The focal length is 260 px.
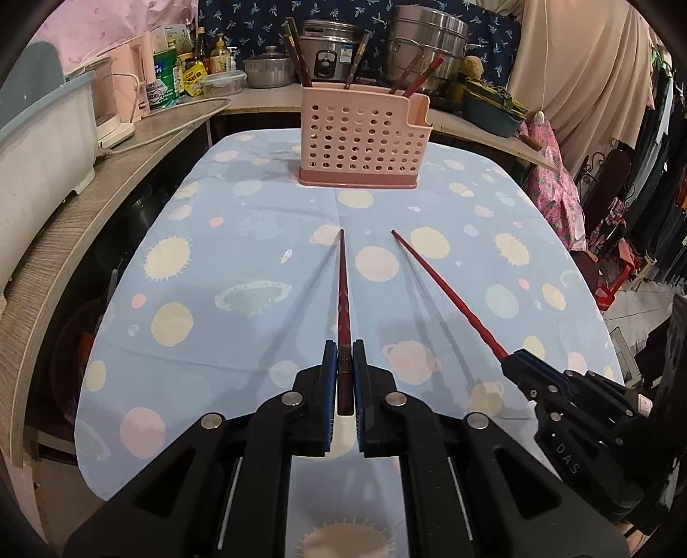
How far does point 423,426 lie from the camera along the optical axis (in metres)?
0.06

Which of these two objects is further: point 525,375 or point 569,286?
point 569,286

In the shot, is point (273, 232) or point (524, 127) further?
point (524, 127)

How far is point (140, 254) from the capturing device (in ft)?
0.84

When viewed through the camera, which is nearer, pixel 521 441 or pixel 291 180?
pixel 521 441

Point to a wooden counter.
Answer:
(65,223)

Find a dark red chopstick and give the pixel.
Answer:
[342, 292]

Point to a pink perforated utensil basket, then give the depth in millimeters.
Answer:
[363, 137], 316 millimeters

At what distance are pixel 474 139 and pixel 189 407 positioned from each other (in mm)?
815

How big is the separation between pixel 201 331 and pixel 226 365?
0.04 meters

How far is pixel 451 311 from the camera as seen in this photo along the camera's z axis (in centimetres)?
25.2

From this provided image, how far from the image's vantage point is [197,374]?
186mm

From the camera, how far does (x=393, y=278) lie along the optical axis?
0.27 meters

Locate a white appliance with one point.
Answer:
(39,142)

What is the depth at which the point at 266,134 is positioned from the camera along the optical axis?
49.6cm

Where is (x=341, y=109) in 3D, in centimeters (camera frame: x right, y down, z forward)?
(-0.4, -21.2, 28.2)

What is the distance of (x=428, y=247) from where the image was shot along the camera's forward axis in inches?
12.11

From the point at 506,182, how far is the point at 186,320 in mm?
636

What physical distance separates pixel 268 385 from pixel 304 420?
136 mm

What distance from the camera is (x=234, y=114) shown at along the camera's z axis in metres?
0.56

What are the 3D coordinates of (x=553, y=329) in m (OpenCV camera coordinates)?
(0.257, 0.063, 0.245)
